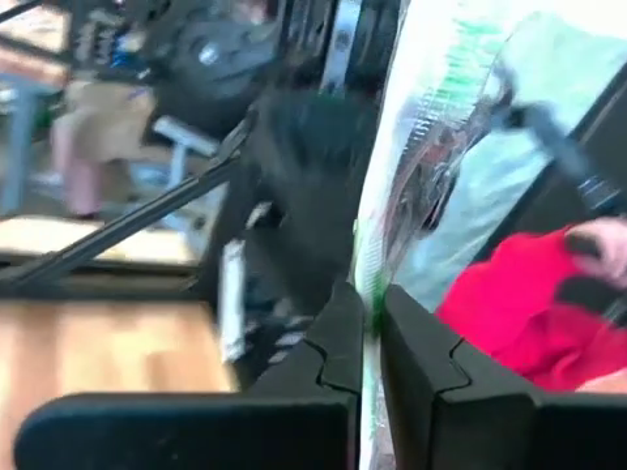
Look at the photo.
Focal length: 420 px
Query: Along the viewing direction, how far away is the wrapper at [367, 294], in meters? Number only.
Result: 0.096
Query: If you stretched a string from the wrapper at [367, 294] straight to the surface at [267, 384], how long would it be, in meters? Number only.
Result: 0.041
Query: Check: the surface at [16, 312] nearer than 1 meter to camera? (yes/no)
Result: yes
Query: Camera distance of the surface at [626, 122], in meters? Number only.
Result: 1.079
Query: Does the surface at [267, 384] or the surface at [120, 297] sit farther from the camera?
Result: surface at [120, 297]
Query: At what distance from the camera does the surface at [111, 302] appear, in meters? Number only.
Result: 0.568
